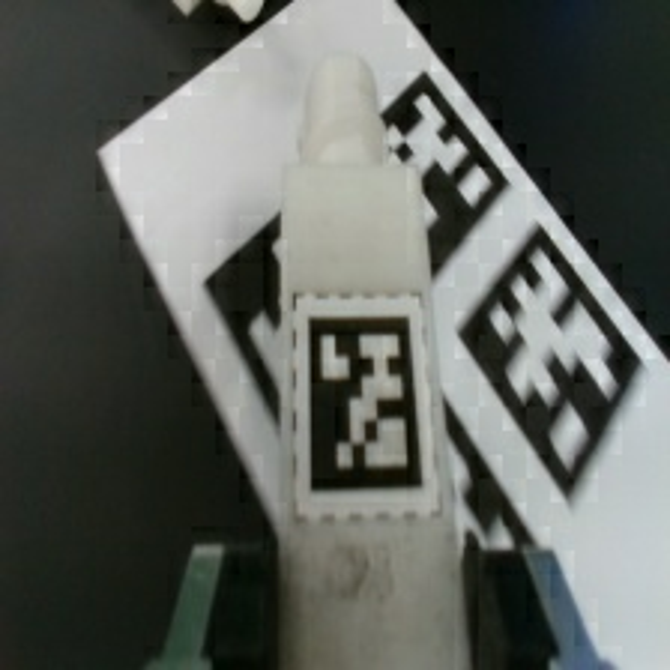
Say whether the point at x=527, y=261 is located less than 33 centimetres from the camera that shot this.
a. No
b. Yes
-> b
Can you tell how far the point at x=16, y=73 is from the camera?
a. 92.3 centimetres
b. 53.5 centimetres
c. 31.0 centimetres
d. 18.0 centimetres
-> d
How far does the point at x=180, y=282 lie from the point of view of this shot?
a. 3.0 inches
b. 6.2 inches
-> b
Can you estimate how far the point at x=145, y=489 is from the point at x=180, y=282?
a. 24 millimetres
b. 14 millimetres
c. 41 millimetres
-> c
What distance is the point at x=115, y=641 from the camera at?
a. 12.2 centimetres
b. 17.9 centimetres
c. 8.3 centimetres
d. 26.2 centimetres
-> a
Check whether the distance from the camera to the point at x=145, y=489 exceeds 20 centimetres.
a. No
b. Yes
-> a
